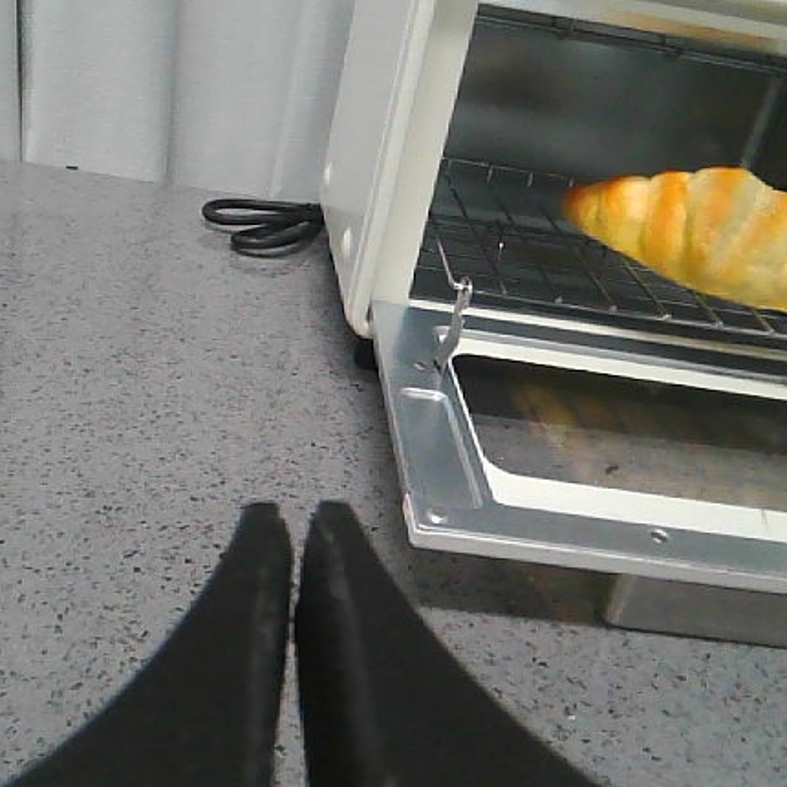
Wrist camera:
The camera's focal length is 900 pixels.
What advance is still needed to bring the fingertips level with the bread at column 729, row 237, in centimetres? ~27.2 centimetres
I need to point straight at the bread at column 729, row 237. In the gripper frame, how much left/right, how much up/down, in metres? Right: 0.186 metres, down: 0.034 metres
